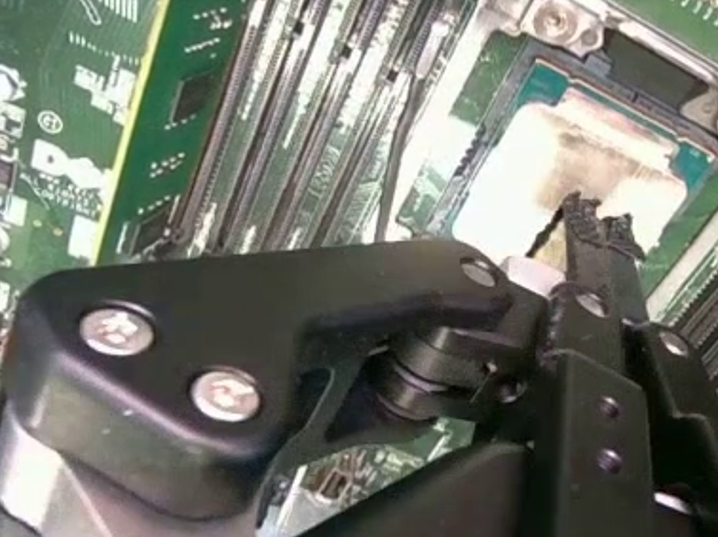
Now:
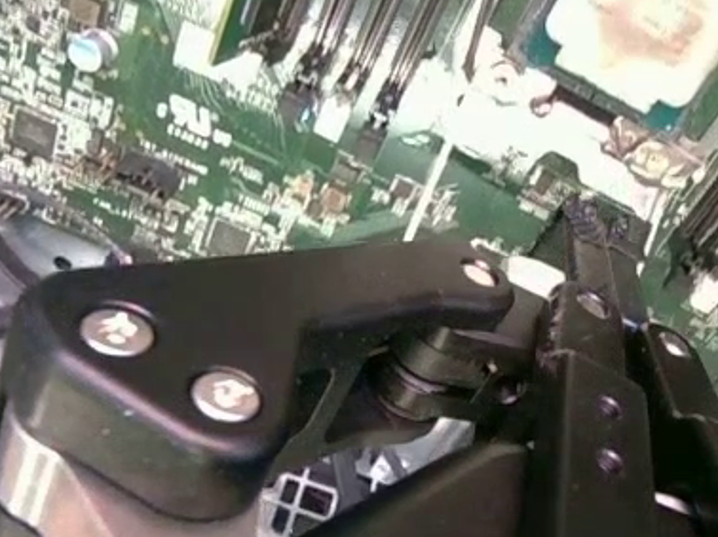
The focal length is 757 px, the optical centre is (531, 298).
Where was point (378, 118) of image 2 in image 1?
hidden
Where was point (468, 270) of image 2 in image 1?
on the gripper
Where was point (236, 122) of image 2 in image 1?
hidden
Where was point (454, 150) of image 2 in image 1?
hidden
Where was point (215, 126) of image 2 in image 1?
hidden
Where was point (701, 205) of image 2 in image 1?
hidden
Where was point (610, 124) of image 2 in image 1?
hidden
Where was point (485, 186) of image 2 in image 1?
hidden
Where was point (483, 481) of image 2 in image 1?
on the gripper
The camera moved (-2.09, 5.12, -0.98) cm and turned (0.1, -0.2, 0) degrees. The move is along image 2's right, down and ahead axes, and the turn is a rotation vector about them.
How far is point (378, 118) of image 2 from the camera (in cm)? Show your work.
Same point in image 1: hidden, so can't triangulate
Depth ≈ 19.1 cm
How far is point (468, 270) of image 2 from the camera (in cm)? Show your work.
Same point in image 1: it moves with the camera, so can't triangulate
Depth ≈ 11.4 cm
